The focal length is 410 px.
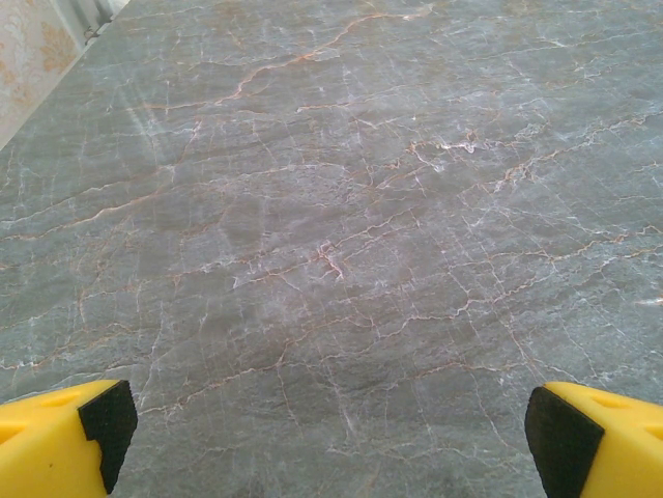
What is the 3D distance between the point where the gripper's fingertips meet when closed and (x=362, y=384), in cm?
6.8

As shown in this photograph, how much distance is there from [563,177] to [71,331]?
25.3cm

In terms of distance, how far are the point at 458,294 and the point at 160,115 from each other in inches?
8.93

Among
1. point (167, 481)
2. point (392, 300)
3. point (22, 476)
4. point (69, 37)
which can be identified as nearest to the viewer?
point (22, 476)

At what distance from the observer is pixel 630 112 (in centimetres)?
24.2

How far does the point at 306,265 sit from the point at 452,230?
2.88 inches

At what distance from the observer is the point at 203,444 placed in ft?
0.490

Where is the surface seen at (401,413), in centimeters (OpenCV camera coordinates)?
(2.8, 6.1, 15.1)

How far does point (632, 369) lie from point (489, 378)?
54mm

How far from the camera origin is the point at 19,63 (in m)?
0.359

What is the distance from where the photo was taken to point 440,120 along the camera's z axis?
250 mm

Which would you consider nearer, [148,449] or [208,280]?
[148,449]

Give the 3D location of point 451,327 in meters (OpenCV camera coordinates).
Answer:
(0.052, 0.032, 0.170)

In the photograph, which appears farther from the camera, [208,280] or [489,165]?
[489,165]

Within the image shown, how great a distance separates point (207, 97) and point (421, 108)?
0.484ft

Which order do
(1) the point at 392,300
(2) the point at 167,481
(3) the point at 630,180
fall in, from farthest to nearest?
(3) the point at 630,180, (1) the point at 392,300, (2) the point at 167,481

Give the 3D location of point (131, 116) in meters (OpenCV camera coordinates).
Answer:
(-0.135, -0.092, 0.279)

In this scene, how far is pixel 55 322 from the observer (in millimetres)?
185

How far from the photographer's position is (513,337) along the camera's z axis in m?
0.165

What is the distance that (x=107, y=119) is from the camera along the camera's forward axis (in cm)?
27.9

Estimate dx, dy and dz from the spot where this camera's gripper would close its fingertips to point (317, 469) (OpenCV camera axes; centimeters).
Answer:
(-0.4, 4.2, 4.8)

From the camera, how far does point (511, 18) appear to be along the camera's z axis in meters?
0.320

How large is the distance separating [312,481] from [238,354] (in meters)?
0.057

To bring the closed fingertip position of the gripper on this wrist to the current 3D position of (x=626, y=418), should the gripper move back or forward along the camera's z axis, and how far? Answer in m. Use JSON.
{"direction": "back", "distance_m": 0.022}

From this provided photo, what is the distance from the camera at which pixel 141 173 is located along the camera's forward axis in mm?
242

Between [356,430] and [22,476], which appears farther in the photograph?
[356,430]

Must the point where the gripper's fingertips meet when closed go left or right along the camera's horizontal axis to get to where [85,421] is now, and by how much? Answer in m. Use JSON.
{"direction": "left", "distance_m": 0.047}
